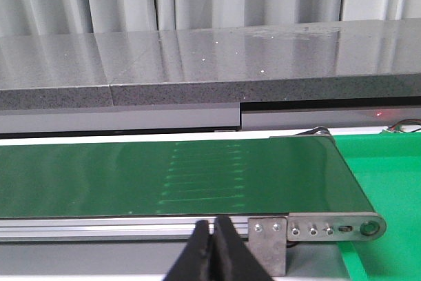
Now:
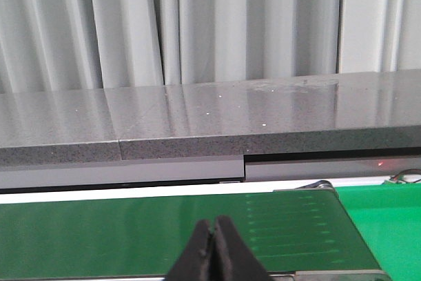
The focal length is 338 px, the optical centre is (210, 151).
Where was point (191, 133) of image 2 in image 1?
[186, 79]
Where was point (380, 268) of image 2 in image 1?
[374, 210]
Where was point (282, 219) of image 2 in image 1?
[277, 164]
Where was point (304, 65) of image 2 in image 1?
[305, 13]
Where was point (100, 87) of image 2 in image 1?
[91, 32]
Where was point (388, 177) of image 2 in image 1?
[386, 127]
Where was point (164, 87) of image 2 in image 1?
[157, 32]
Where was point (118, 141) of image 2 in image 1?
[109, 86]
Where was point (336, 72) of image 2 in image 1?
[339, 20]
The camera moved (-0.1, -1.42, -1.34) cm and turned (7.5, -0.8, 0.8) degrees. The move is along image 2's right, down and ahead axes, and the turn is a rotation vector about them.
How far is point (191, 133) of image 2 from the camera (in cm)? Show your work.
Same point in image 1: (186, 79)
Lens distortion: small
Without the rotation = (186, 79) rotated by (-7.5, 0.8, -0.8) degrees = (190, 125)
Shift in y = 125 - 133 = -8 px, too small to triangulate
Depth by eye: about 62.1 cm
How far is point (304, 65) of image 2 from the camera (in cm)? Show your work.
Same point in image 1: (305, 13)
Lens distortion: small
Without the rotation = (305, 13) rotated by (-7.5, 0.8, -0.8) degrees = (304, 61)
Shift in y = 61 - 65 = -4 px, too small to triangulate
Depth by eye: about 118.1 cm
